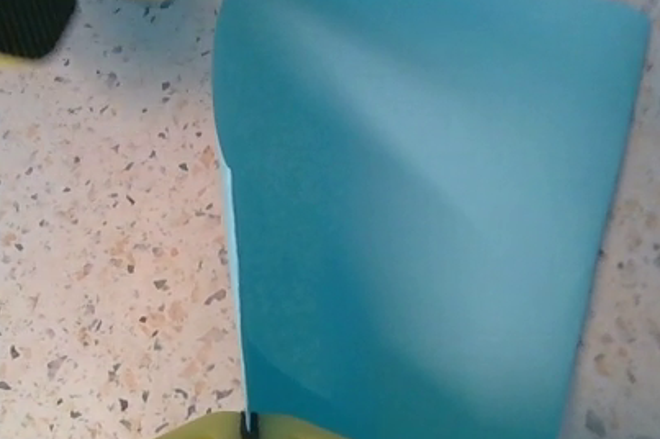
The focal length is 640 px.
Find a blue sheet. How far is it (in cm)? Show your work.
Pixel: (424, 138)
Endpoints: (230, 211), (591, 279)
Size in pixels = √((591 - 230)² + (279 - 211)²) = 367 px
Actual size ≈ 7.4 cm
Distance = focal length · actual size / size in pixels = 640 · 7.4 / 367 = 12.9 cm
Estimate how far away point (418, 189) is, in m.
0.134
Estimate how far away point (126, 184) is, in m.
0.158
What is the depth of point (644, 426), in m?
0.107
